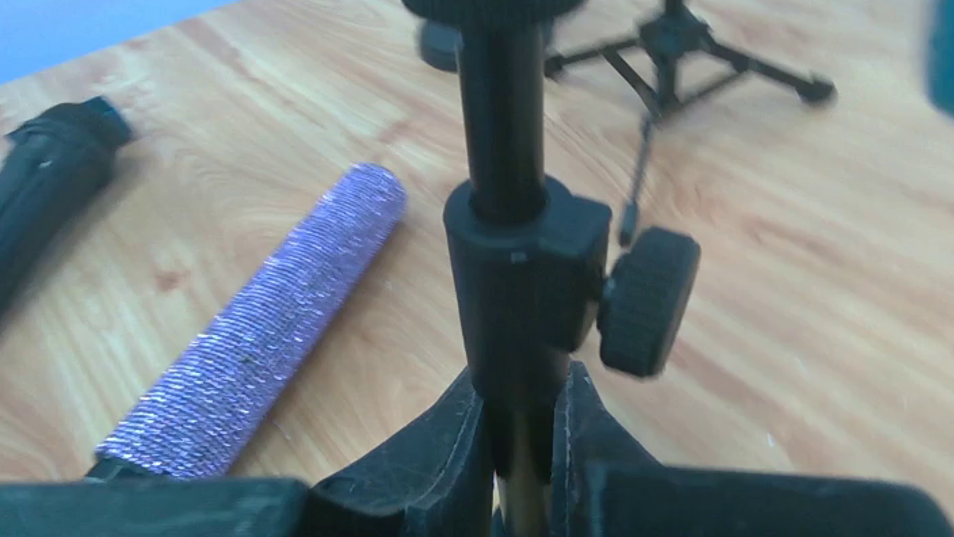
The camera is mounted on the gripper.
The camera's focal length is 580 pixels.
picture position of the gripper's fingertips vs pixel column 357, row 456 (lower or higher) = higher
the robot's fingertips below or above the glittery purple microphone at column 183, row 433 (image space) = above
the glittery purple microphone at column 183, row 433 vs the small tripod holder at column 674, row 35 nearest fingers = glittery purple microphone
